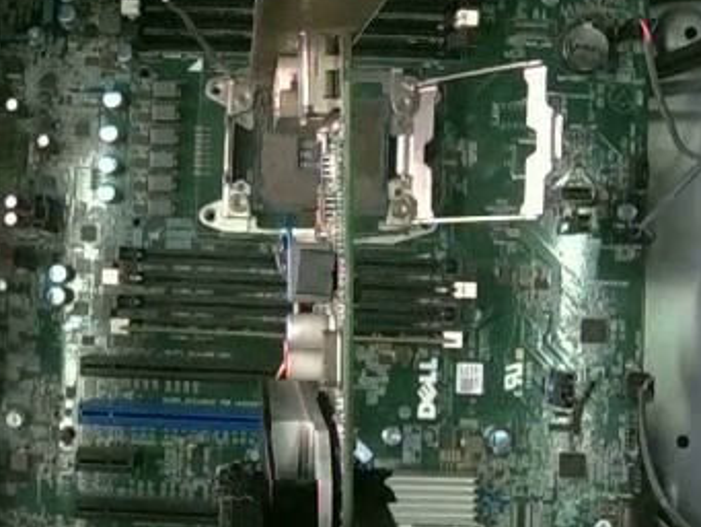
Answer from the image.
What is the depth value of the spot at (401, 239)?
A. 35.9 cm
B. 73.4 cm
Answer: A.
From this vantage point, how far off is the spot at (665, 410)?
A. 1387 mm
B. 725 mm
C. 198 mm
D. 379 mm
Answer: D.
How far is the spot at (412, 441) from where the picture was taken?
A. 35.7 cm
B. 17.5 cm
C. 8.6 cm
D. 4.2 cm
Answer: A.
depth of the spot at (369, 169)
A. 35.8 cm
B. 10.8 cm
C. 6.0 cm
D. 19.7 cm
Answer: A.
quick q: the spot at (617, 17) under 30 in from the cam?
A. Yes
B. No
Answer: A.
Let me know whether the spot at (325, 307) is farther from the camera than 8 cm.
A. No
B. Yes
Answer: B.
